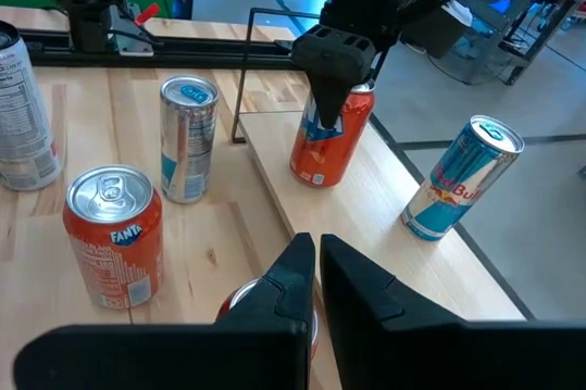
The red-orange can at [325, 145] stays where it is. Does the silver can at [189, 92] need to be moved left or right to reach it?
right

Does the silver can at [189, 92] exceed the width that fits between gripper fingers opened to 0.083 m?
no

